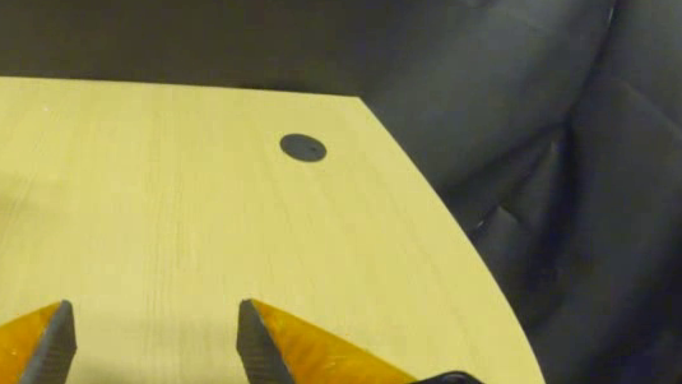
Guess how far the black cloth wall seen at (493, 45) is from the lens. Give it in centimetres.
About 56.8cm.
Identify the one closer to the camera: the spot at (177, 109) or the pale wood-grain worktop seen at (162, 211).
The pale wood-grain worktop seen at (162, 211).
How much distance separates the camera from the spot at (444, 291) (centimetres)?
About 32.1cm.
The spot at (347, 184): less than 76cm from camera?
Yes.
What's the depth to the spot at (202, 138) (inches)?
About 15.1in.
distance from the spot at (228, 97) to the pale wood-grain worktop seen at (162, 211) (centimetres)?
About 22.8cm.
